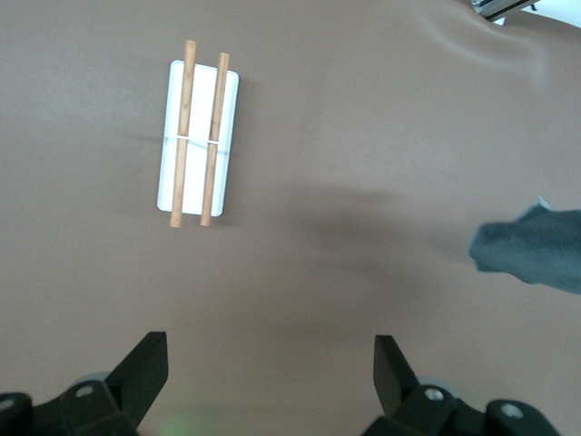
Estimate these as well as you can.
end effector move to the towel seen at <535, 250> (L/R, U/D, F/B) ... right 28.2 cm; up 1.0 cm; forward 23.1 cm
